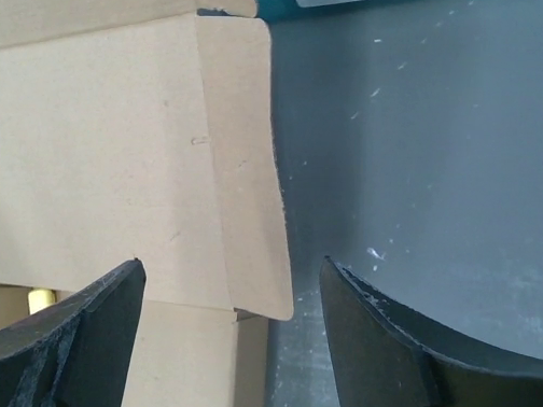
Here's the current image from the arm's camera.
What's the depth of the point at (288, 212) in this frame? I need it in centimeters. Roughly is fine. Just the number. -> 34
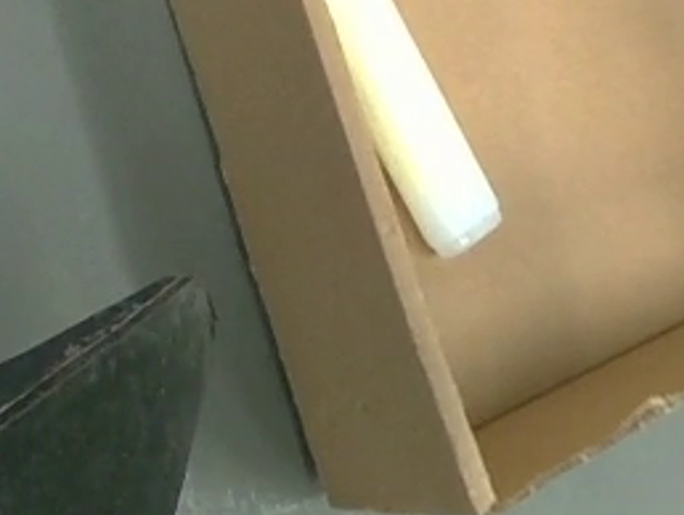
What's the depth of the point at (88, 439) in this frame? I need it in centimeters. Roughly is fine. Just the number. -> 12
